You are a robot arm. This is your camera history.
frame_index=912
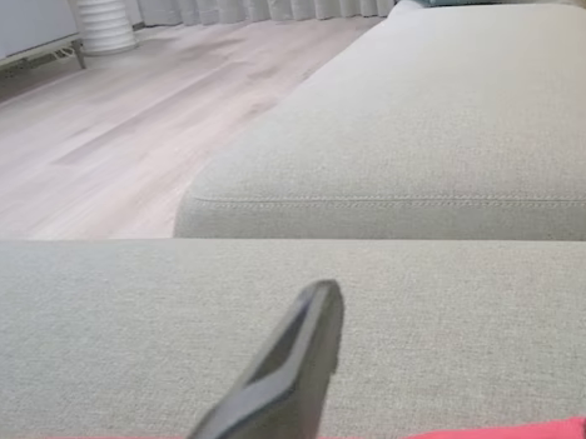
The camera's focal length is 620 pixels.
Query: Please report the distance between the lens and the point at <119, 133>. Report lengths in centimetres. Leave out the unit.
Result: 225
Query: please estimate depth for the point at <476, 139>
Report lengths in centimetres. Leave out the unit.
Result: 69
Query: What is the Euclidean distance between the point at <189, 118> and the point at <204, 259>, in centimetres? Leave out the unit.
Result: 185
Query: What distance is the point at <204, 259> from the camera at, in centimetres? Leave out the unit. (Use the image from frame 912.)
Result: 52
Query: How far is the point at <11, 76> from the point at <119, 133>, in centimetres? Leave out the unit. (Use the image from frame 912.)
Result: 140
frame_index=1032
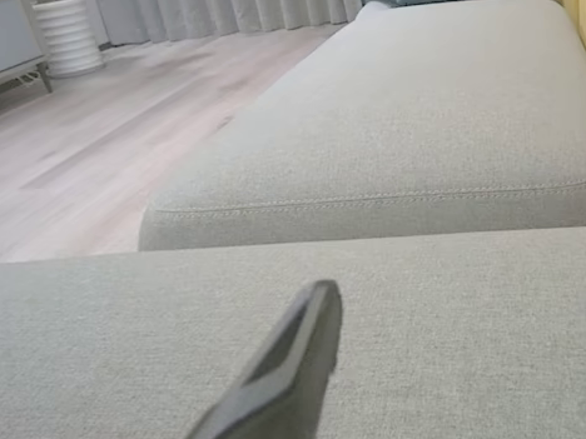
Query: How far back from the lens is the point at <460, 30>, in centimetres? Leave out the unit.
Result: 116
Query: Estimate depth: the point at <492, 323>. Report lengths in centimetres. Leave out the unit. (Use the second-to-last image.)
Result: 35
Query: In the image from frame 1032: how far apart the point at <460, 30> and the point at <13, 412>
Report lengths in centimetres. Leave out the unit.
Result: 103
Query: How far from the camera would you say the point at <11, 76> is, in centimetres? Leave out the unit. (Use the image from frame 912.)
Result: 338
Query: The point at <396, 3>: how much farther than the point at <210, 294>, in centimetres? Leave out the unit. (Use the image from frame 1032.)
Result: 125
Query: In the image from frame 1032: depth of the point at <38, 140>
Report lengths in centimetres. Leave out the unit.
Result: 250
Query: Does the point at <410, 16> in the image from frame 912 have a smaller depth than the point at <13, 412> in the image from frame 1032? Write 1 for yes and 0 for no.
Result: 0
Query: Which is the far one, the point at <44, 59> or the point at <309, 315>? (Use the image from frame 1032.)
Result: point at <44, 59>
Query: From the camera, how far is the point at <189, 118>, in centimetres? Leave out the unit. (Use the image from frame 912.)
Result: 231
